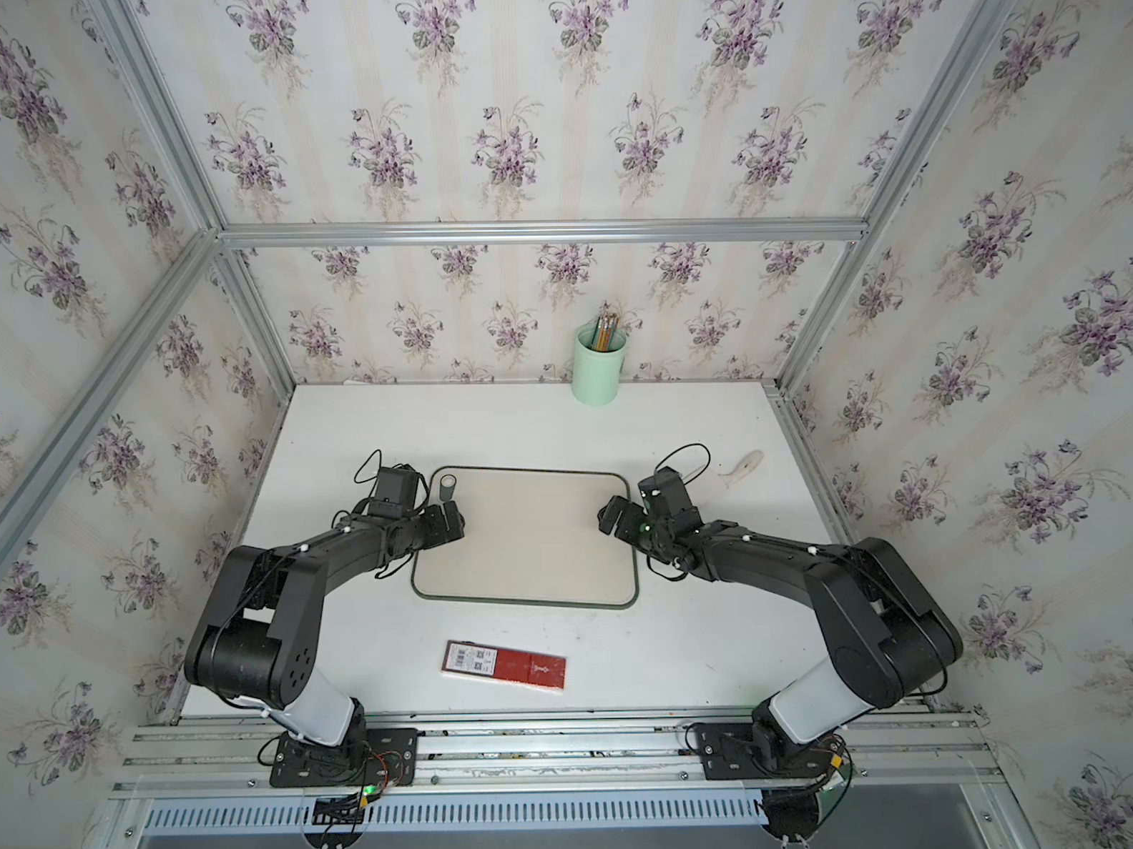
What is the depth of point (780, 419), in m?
1.18
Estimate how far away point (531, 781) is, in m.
0.73
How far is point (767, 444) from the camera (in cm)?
112.4
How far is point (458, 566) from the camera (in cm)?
92.7
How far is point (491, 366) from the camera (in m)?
1.24
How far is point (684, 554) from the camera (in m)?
0.69
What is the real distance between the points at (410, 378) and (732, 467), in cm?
75.1
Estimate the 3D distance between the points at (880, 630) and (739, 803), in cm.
42.0
